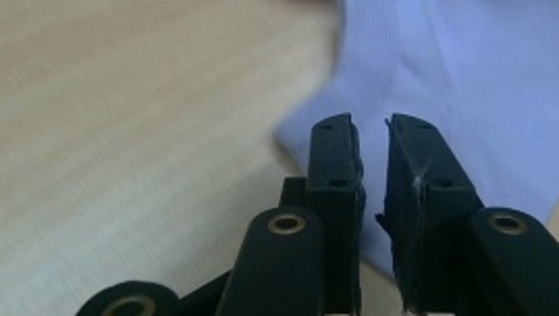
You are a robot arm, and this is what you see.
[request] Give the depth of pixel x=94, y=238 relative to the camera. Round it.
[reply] around 12 centimetres
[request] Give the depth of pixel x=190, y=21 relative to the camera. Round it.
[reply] around 15 centimetres
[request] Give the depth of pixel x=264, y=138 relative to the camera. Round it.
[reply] around 13 centimetres
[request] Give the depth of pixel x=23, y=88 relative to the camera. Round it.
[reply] around 14 centimetres
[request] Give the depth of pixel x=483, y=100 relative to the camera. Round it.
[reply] around 13 centimetres
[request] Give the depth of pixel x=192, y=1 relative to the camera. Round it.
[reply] around 16 centimetres
